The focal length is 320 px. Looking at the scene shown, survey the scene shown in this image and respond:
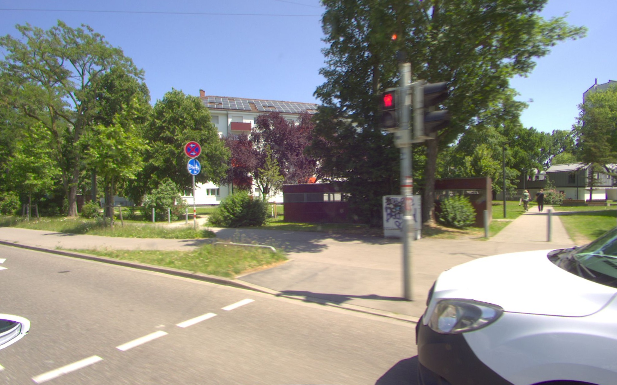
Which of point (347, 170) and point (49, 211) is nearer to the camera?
point (347, 170)

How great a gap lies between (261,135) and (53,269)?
2575 centimetres

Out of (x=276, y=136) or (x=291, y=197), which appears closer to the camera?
(x=291, y=197)

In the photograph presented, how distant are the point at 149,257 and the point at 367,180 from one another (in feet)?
25.9

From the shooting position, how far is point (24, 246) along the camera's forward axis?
10986 mm

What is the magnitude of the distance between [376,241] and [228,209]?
8345 millimetres

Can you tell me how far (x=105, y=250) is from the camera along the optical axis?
29.4 ft

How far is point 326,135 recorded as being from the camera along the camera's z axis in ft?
41.6

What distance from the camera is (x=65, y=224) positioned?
15.4m

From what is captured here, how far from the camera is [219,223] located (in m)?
16.9

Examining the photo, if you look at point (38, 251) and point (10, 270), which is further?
point (38, 251)

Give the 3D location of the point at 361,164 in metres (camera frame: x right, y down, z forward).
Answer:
(1.97, -1.23, 11.79)

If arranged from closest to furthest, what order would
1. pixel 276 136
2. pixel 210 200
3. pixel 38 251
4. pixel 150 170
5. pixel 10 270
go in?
pixel 10 270
pixel 38 251
pixel 150 170
pixel 276 136
pixel 210 200

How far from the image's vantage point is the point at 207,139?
26.0m

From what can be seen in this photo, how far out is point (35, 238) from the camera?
12.5m

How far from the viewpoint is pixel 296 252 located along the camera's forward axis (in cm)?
830

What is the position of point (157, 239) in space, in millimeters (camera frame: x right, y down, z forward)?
(-5550, 1443, 11556)

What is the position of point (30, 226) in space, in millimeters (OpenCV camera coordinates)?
(-15481, 1475, 17565)

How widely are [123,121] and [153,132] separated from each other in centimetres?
1646

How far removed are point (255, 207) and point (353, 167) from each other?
640 cm

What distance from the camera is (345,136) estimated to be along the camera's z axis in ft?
40.5

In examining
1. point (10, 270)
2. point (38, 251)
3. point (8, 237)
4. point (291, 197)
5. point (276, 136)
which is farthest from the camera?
point (276, 136)

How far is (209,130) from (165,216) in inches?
321
